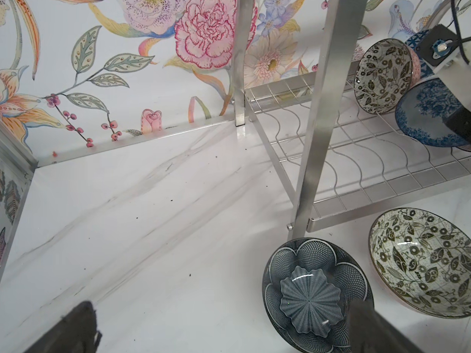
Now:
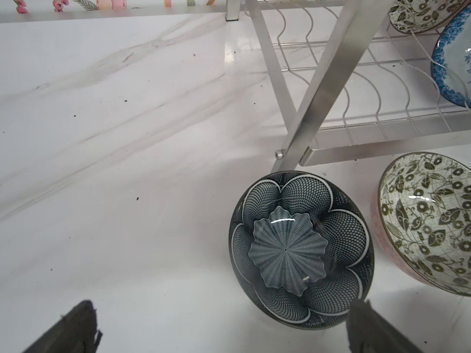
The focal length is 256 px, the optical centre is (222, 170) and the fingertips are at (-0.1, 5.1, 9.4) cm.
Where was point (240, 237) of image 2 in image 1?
[271, 294]
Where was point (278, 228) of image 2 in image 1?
[300, 284]
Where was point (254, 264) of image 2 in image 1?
[286, 315]
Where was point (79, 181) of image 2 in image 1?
[146, 267]
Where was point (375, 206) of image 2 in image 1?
[369, 257]
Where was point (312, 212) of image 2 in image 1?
[323, 267]
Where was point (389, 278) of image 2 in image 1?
[399, 315]
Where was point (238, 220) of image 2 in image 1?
[267, 281]
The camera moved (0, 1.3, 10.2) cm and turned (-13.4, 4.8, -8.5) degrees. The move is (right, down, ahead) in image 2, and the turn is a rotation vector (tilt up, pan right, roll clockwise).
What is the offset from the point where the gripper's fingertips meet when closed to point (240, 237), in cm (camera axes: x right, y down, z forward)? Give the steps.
Match in image 1: (271, 294)
Lens distortion: small
Without the rotation = (271, 294) rotated by (13.4, -4.8, 8.5) degrees = (233, 230)
Disparity in x = 233 - 240 = -7 px, too small to triangulate
Estimated depth ≈ 21.9 cm
Right of the camera ≈ 1.5 cm
Down from the camera ≈ 5.4 cm
From the fingertips = (right, down, depth) - fingertips = (1.5, 5.4, 21.9) - (-0.1, 5.1, 9.4) = (1.6, 0.3, 12.5) cm
Between the fingers? no
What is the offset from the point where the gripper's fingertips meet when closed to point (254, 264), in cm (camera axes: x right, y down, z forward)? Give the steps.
Match in image 1: (286, 315)
Lens distortion: small, but non-square pixels can throw off triangulation
Estimated depth ≈ 23.0 cm
Right of the camera ≈ 2.9 cm
Down from the camera ≈ 7.9 cm
From the fingertips = (right, down, depth) - fingertips = (2.9, 7.9, 23.0) - (-0.1, 5.1, 9.4) = (3.0, 2.8, 13.6) cm
Between the fingers? no
